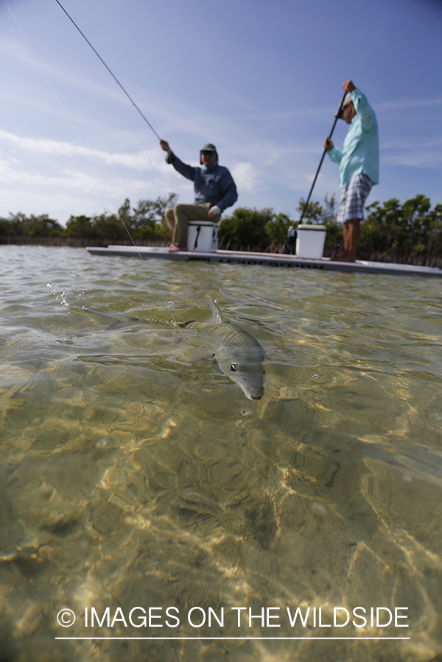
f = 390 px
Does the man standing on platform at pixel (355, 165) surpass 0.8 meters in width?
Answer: no
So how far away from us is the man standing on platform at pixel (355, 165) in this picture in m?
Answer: 3.4 meters
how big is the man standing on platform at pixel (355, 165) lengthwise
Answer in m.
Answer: 1.5 meters
